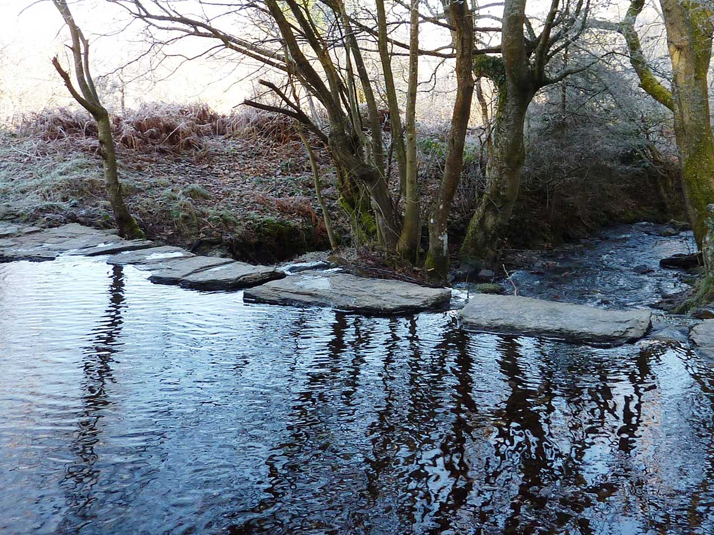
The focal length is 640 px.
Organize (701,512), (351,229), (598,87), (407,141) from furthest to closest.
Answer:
(598,87) → (351,229) → (407,141) → (701,512)

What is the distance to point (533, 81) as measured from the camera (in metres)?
7.22

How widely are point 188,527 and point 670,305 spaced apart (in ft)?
20.4

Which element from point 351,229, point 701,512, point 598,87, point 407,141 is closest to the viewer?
point 701,512

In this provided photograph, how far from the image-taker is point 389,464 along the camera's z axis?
2655mm

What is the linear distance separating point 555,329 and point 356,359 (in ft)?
4.63

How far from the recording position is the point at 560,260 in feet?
32.1

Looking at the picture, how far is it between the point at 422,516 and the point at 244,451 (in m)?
0.86

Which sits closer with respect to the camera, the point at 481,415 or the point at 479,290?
the point at 481,415

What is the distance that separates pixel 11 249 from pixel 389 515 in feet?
19.1

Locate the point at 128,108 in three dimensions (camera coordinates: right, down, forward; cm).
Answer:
(-419, -297, 1237)

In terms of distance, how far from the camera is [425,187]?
1026cm

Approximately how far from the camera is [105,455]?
2746mm

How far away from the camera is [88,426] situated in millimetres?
3002

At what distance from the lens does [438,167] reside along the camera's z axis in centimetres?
1048

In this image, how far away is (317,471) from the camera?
2623 millimetres

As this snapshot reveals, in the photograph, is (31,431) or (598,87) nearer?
(31,431)

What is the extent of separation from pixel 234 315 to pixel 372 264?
189 cm

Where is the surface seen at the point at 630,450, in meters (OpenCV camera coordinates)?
(1.20, 0.80, 2.71)

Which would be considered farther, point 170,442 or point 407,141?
point 407,141

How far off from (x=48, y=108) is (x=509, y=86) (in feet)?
26.9

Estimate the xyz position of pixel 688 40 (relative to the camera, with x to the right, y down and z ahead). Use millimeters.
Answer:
(4186, -2879, 7555)

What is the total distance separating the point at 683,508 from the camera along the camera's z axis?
2.29 m
